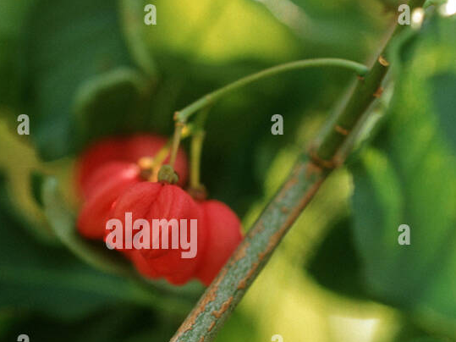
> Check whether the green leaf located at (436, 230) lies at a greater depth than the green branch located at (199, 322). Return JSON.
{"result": true}
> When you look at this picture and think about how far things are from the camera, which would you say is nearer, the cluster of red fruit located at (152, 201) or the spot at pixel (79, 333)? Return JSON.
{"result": "cluster of red fruit located at (152, 201)"}
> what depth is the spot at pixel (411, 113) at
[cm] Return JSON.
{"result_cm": 16.2}
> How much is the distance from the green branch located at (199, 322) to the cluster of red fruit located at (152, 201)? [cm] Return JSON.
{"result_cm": 1.7}
